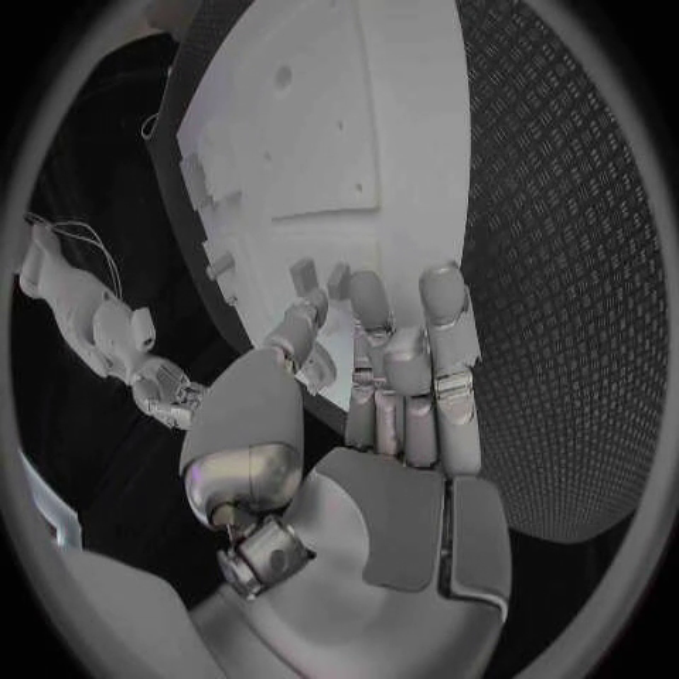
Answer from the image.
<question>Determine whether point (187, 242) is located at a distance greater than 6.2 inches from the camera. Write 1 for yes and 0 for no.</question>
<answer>1</answer>
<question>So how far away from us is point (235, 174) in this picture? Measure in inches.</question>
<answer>6.0 inches.</answer>
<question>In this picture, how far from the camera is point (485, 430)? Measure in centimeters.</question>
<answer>14.7 centimeters.</answer>
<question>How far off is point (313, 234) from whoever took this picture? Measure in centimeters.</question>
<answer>14.8 centimeters.</answer>
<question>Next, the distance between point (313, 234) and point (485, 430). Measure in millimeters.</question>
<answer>214 millimeters.</answer>
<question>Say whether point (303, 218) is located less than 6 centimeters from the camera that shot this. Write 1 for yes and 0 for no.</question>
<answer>0</answer>
